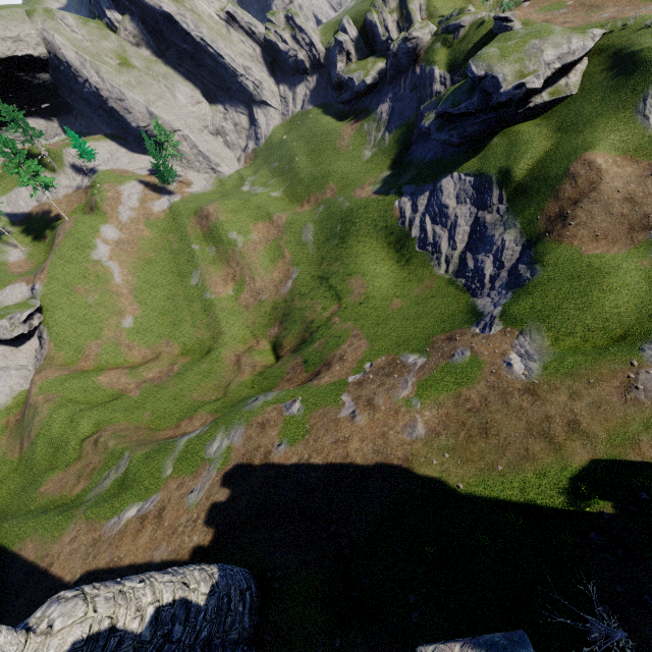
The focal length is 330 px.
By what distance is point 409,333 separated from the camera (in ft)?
102

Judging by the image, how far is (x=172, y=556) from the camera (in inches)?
793

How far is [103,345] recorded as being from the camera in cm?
4478

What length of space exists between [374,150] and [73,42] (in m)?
60.5

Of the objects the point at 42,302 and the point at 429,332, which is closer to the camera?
the point at 429,332

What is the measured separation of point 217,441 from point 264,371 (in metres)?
12.9

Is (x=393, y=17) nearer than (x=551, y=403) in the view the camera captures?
No

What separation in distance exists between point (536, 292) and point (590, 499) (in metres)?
14.8

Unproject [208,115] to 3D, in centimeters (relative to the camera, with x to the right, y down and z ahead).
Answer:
(-2497, -4465, 6919)

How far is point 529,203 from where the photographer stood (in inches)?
1211

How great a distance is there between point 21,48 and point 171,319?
5899cm

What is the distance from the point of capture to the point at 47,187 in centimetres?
5275

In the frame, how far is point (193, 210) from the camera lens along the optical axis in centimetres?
5747

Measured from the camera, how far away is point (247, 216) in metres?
55.5

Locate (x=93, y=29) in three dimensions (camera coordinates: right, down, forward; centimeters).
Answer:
(-4592, -5858, 6431)

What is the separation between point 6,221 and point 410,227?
70012 mm

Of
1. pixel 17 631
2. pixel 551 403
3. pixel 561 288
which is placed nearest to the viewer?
pixel 17 631

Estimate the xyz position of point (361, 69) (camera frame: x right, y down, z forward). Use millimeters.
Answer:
(6216, -45314, 57656)

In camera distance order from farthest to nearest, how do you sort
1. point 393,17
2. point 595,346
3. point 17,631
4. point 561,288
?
point 393,17, point 561,288, point 595,346, point 17,631

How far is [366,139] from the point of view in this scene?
56250 millimetres

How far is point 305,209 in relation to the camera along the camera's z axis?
54.8m

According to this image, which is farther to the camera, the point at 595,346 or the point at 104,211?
the point at 104,211

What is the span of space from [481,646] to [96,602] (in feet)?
37.2
